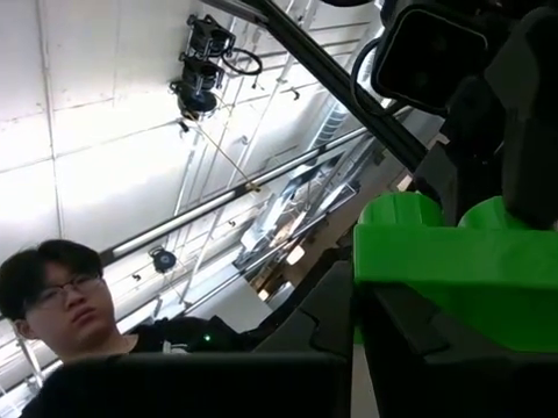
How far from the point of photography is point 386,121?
59.3 centimetres

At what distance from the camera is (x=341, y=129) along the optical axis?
4711 mm

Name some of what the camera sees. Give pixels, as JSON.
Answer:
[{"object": "person", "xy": [61, 295]}]

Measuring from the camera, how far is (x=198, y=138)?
3.406 m

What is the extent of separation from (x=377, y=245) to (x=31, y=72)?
2493 mm

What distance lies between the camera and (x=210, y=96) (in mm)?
2871

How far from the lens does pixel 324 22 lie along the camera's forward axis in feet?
11.797

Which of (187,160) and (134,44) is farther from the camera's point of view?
(187,160)

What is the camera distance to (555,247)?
0.288ft

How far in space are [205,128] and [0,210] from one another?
154.6 cm

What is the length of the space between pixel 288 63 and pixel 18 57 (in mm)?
2122

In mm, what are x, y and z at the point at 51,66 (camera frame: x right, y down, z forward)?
(-1211, -765, 2136)

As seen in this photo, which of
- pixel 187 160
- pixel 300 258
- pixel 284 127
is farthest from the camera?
pixel 300 258

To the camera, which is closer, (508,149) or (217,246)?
(508,149)

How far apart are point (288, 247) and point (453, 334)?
17.092 feet

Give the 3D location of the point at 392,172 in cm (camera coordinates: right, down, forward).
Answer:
(156.6, -50.5, 504.9)

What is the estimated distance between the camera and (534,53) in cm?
11.9

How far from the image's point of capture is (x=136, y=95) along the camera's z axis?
2647 millimetres
